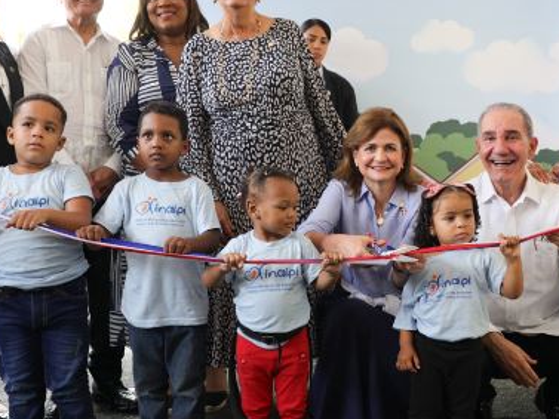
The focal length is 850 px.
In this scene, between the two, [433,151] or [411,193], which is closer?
[411,193]

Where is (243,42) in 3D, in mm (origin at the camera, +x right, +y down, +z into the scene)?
(-113, -536, 2719)

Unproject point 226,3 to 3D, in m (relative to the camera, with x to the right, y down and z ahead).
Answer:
(-0.17, -0.66, 2.71)

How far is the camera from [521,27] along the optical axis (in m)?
4.00

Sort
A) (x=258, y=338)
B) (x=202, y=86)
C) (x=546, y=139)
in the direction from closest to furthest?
(x=258, y=338)
(x=202, y=86)
(x=546, y=139)

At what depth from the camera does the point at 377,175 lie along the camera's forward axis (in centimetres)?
243

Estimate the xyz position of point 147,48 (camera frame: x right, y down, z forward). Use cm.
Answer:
(-44, -55, 289)

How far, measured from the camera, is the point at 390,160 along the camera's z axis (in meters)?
2.42

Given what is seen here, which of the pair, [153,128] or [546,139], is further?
[546,139]

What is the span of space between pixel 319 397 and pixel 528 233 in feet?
2.59

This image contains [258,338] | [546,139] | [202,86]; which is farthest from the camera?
[546,139]

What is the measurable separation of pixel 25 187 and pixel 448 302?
1187 mm

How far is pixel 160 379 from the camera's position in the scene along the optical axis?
7.88 feet

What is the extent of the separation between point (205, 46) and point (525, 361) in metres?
1.39

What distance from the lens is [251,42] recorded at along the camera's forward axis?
272 centimetres

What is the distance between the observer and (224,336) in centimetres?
280

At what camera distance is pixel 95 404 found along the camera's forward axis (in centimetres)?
316

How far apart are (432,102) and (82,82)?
181cm

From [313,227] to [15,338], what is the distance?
2.85 feet

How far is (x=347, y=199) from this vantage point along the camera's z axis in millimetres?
2515

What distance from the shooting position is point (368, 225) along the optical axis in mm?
2491

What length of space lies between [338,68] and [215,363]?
1.85 meters
